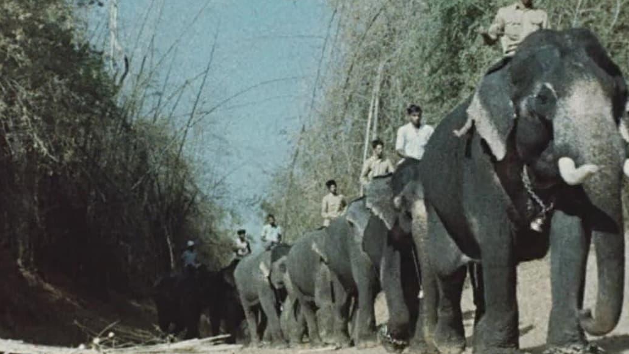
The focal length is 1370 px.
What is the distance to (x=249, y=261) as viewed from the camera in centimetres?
2771

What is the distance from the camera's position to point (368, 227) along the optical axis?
16808 millimetres

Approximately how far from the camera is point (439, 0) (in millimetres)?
27228

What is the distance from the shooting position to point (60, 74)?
80.0 ft

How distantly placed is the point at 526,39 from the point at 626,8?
429 inches

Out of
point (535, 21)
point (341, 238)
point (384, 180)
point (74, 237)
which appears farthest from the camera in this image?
point (74, 237)

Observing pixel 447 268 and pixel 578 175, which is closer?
pixel 578 175

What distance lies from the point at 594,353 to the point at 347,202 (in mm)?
18792

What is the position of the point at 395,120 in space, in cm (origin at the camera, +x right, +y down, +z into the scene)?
(172, -120, 2918)

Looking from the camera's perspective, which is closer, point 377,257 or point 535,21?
point 535,21

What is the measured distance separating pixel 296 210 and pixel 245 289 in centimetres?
1053

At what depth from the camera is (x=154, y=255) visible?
38770mm

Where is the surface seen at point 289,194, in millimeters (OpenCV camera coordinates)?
(-690, 482, 37347)

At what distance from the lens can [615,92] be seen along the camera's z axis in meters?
10.3

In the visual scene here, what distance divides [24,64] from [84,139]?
882 centimetres

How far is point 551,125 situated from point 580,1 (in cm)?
1132

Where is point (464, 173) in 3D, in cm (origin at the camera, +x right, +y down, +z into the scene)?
(131, -3, 1195)

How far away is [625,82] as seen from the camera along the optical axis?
414 inches

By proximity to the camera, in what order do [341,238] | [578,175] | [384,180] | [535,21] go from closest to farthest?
1. [578,175]
2. [535,21]
3. [384,180]
4. [341,238]

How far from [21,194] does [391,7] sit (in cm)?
927

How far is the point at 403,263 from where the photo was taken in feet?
50.6

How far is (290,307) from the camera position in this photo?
24.8m

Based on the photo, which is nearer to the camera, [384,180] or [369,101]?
[384,180]
